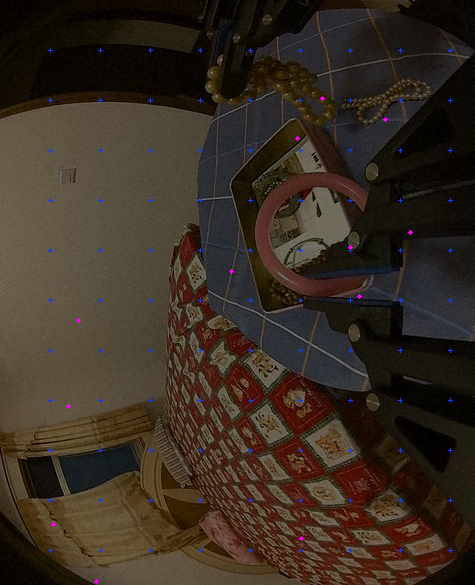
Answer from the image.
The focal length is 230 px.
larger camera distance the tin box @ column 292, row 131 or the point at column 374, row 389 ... The tin box @ column 292, row 131.
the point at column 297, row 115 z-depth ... 235 millimetres.
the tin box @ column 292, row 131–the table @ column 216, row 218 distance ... 240 millimetres.
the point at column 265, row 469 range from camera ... 407 millimetres.
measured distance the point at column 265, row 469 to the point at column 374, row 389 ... 523 millimetres.
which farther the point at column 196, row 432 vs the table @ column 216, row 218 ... The point at column 196, row 432.
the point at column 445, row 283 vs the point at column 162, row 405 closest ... The point at column 445, row 283.
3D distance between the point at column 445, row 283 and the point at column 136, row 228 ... 1536 millimetres.
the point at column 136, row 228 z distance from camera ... 1301 millimetres.
